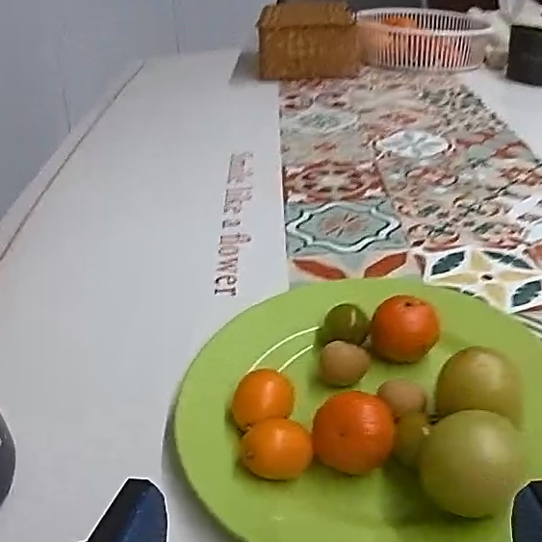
toward the big mandarin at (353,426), the camera-relative depth direction for the wicker box at (305,39): closer
Toward the green plate at (370,530), the big mandarin must move in the image in this vertical direction: down.
In image terms, the vertical direction the wicker box at (305,39) must move to reach the big mandarin is down.
To sit at the horizontal centre of the frame, the green plate at (370,530) should move left.
For the big mandarin to be centred across the width of the image, it must move to the left.
Pushing the wicker box at (305,39) to the green plate at (370,530) moves it, in depth from the camera, closer
